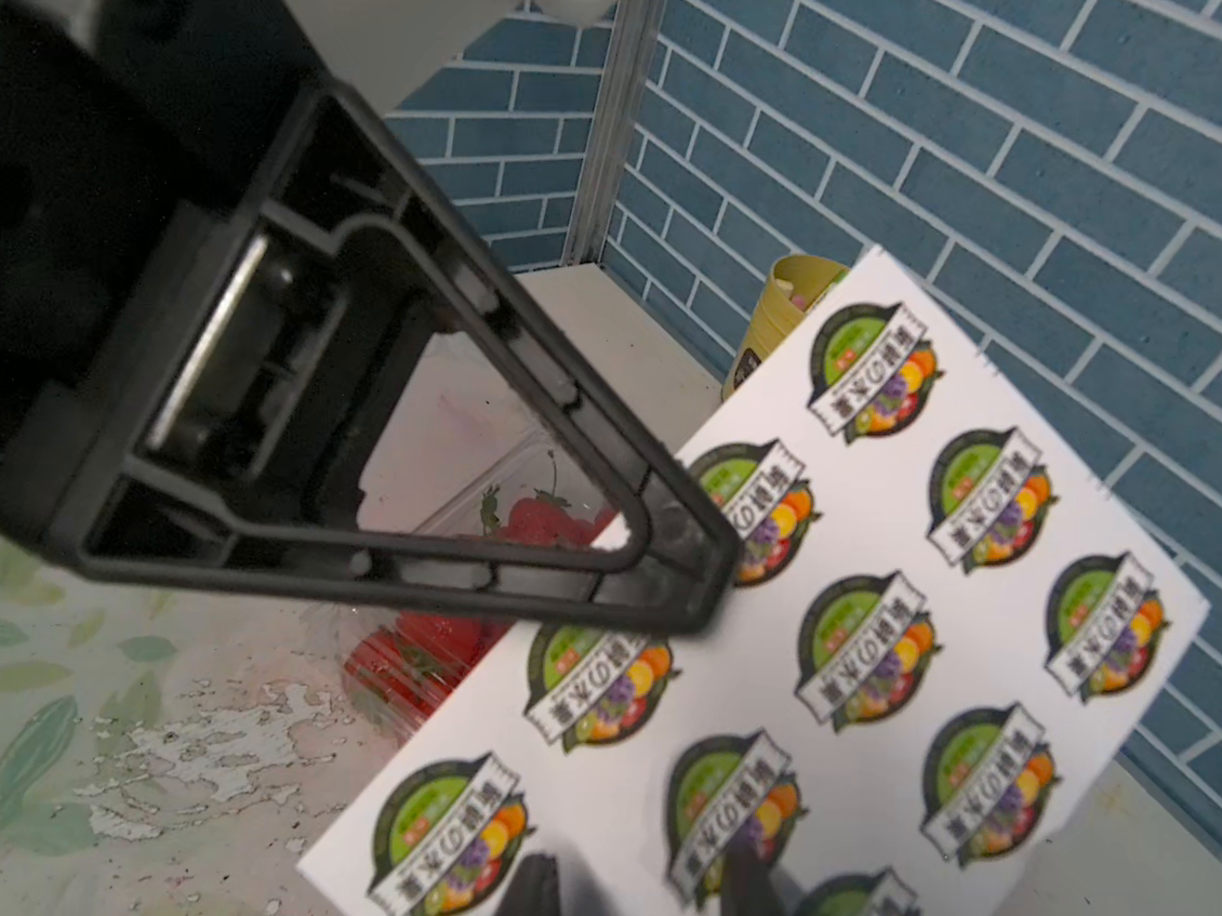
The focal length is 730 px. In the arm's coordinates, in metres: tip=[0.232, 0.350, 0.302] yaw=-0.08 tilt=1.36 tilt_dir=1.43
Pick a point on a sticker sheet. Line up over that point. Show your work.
Sticker sheet: pixel (924, 674)
Spot straight below the gripper: (610, 901)
Offset right in the picture ≈ 0.040 m
Offset up in the picture ≈ 0.024 m
Picture right, in the arm's axes = (cos(yaw), sin(yaw)) = (cos(-0.08), sin(-0.08)) = (0.997, -0.080)
Picture up, in the arm's axes = (-sin(yaw), cos(yaw)) = (0.080, 0.997)
Move = offset right × picture right + offset up × picture up = 0.040 × (0.997, -0.080) + 0.024 × (0.080, 0.997) = (0.042, 0.021) m
Goal = tip + move = (0.232, 0.350) + (0.042, 0.021) = (0.274, 0.371) m
Length of the move = √(0.042² + 0.021²) = 0.047 m
Lined up already (within 0.02 m)? 0.047 ≥ 0.02, so no
